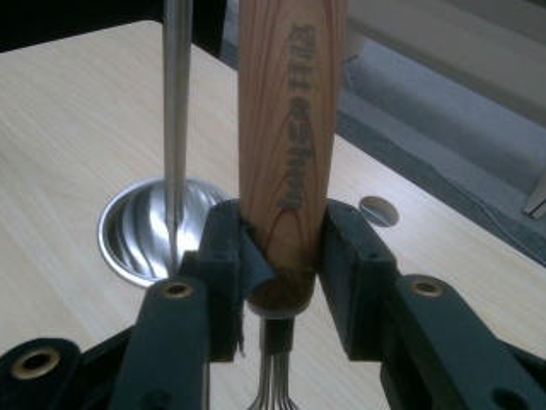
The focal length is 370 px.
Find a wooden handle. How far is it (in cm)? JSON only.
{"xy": [290, 29], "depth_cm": 7.9}
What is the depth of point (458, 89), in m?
2.156
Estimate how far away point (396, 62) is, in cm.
227.1
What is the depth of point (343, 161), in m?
0.499
